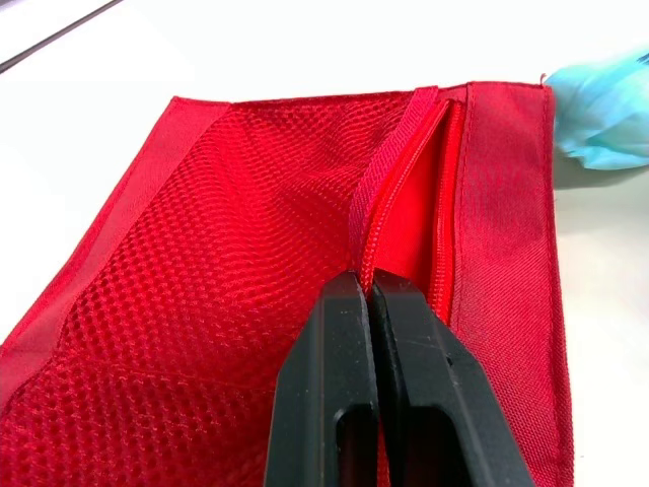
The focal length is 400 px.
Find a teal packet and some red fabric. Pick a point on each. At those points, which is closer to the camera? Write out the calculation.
Teal packet: pixel (602, 96), depth ≈ 13.8 cm
Red fabric: pixel (140, 365), depth ≈ 11.2 cm
Compare the depths: 11.2 < 13.8
Answer: red fabric
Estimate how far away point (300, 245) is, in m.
0.127
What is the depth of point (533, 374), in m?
0.101
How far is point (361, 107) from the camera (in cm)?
16.3
